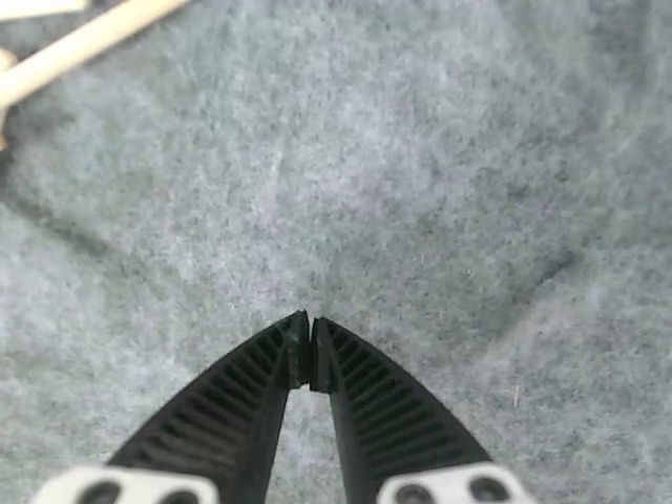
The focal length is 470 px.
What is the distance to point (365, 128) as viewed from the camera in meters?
0.119

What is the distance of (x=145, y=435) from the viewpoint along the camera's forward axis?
84 millimetres

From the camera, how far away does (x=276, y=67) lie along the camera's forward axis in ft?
0.378

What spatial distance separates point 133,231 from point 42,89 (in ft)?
0.131

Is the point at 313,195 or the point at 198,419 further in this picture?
the point at 313,195

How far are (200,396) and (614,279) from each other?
0.358ft

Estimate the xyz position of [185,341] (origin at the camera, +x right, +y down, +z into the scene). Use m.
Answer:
(-0.045, 0.025, 0.132)

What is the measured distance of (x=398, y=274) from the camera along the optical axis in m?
0.128

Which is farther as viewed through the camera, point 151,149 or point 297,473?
point 297,473

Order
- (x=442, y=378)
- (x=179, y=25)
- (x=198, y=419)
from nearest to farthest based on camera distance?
1. (x=198, y=419)
2. (x=179, y=25)
3. (x=442, y=378)

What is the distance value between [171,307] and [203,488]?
0.069 m

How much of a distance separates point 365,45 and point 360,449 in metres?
0.090

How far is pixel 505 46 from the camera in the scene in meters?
0.114

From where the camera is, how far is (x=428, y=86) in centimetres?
11.7

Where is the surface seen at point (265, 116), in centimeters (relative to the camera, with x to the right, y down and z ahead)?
(-2.0, -3.4, 11.8)

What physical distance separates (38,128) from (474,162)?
0.359 ft

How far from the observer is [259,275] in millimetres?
128

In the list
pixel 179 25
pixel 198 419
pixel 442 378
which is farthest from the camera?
pixel 442 378

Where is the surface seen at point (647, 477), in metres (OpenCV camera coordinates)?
(0.093, 0.069, 0.145)

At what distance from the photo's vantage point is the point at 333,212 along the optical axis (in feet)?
0.407

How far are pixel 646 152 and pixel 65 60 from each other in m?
0.144

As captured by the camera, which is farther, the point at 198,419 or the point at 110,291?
the point at 110,291

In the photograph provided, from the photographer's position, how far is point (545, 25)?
0.372 ft
